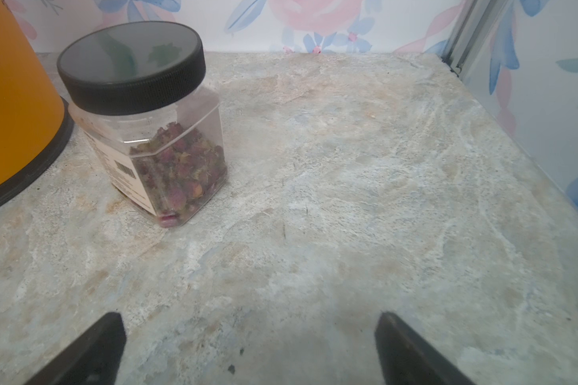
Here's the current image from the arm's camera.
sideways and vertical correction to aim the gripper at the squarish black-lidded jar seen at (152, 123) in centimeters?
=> left: 6.0 cm, up: 4.4 cm
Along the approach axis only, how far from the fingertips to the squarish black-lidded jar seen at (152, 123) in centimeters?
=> about 8.8 cm
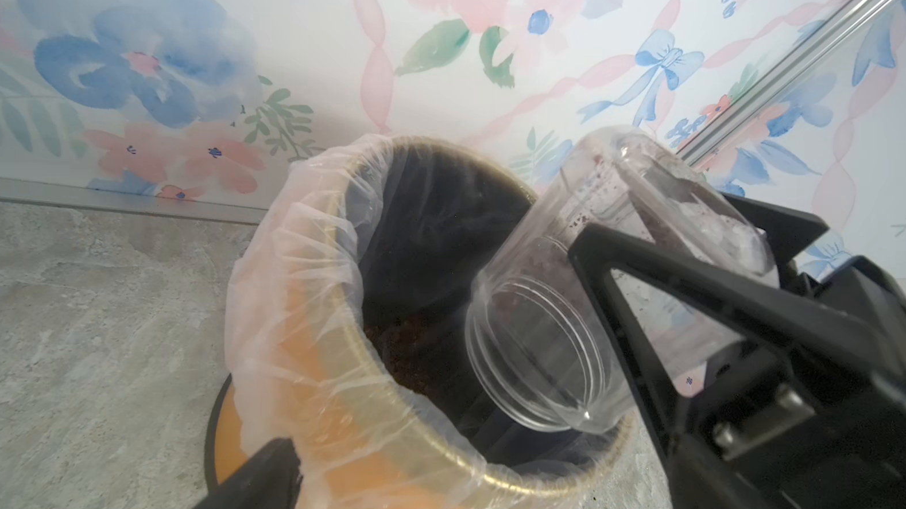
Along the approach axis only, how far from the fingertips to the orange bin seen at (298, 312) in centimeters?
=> about 5.9 cm
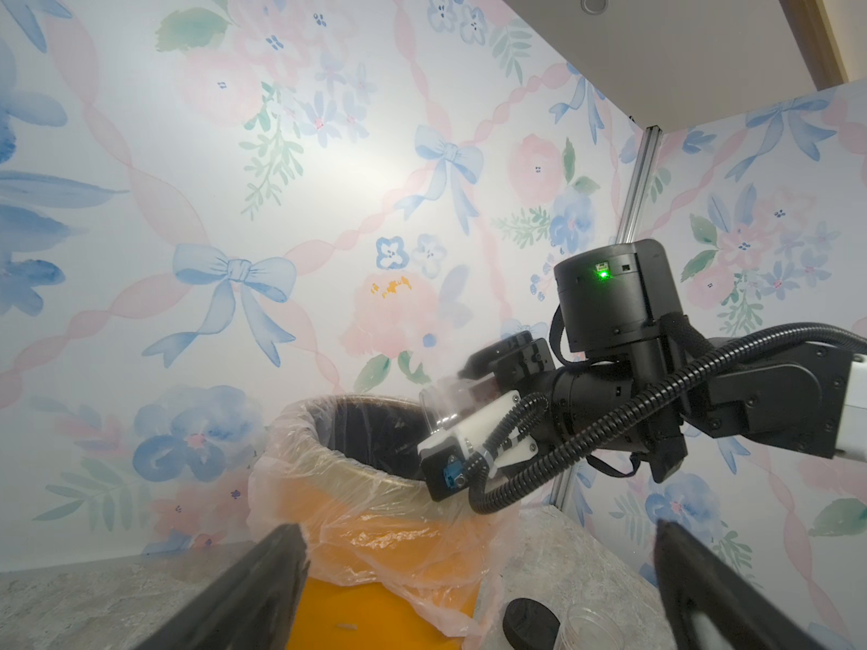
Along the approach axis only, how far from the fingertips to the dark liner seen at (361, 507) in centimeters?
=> about 12.3 cm
